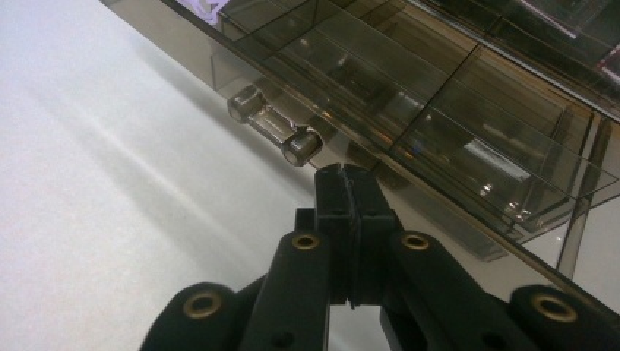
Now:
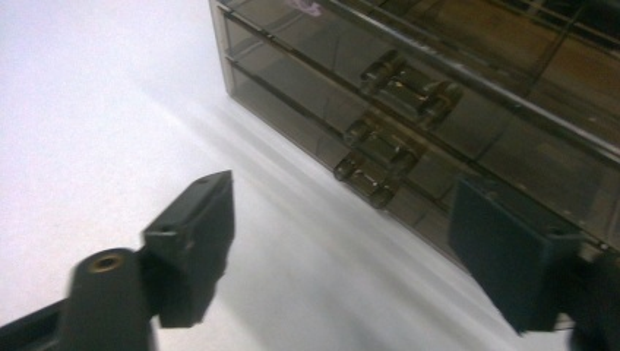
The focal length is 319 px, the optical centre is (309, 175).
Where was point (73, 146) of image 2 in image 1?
[57, 84]
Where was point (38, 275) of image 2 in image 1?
[17, 194]
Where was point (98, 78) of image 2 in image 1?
[85, 27]
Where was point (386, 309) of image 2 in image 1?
hidden
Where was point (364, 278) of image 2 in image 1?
hidden
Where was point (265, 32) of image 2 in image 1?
out of view
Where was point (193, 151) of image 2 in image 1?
[179, 99]
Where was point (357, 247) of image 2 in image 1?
hidden
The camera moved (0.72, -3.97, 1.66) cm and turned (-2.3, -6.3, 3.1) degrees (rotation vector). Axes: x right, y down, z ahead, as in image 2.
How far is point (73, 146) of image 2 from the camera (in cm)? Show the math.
Same point in image 1: (57, 84)
Lens distortion: small
Corrected for the turn = (57, 84) rotated by (2.3, 6.3, -3.1) degrees = (103, 90)
Shift in y = 90 − 146 = -56 px
Pixels from centre = 90 − 175 = -85 px
Depth = (focal length × move down − pixels from centre × move ahead) ÷ shift = (319 × (-3.97) − (-85) × 1.66) ÷ (-56) = (-1266.43 − (-141.1)) ÷ (-56) = -1125.33 ÷ (-56) = 20.1 cm
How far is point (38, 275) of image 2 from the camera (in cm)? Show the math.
Same point in image 1: (17, 194)
Lens distortion: small
Corrected for the turn = (17, 194) rotated by (2.3, 6.3, -3.1) degrees = (77, 194)
Shift in y = 194 − 275 = -81 px
Pixels from centre = 194 − 175 = 19 px
Depth = (focal length × move down − pixels from centre × move ahead) ÷ shift = (319 × (-3.97) − 19 × 1.66) ÷ (-81) = (-1266.43 − 31.54) ÷ (-81) = -1297.97 ÷ (-81) = 16.0 cm
